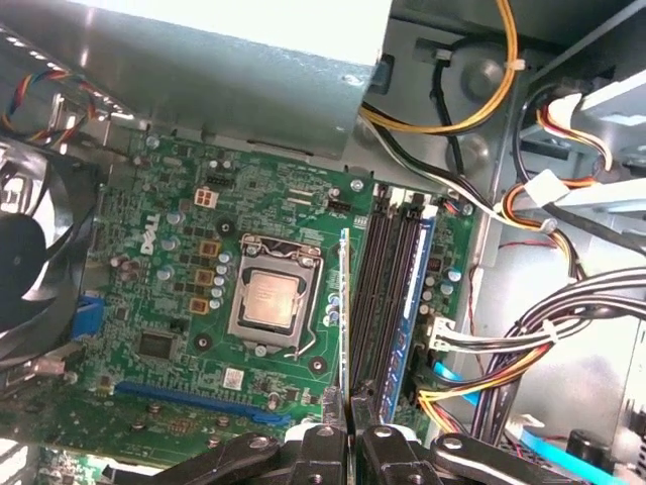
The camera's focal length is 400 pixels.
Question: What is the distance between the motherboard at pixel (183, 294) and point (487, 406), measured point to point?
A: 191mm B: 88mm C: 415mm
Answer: A: 191mm

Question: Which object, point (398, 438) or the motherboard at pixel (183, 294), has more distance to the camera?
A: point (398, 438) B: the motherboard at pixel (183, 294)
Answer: B: the motherboard at pixel (183, 294)

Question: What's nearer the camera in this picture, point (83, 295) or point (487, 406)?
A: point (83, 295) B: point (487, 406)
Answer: B: point (487, 406)

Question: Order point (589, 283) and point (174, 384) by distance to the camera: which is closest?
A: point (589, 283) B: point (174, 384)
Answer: A: point (589, 283)

